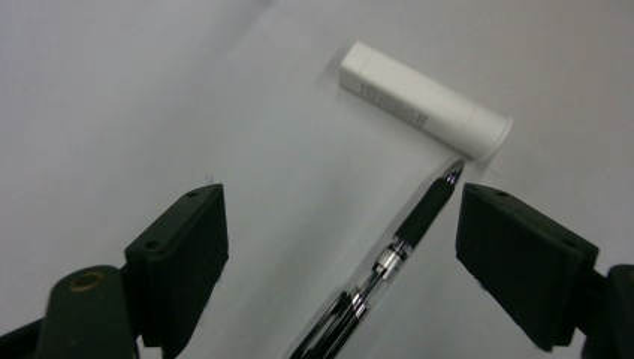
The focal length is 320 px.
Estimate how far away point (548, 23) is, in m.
0.20
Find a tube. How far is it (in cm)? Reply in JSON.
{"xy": [423, 103], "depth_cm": 15.9}
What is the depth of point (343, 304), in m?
0.15
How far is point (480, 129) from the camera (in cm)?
15.5
